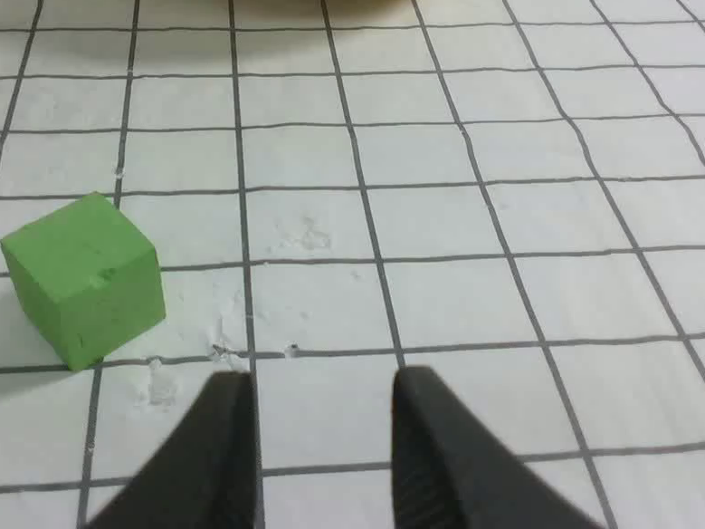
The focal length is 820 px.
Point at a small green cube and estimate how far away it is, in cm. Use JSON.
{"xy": [85, 288], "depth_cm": 23.6}
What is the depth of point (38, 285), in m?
0.238
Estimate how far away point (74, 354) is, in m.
0.251
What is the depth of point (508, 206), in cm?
31.4
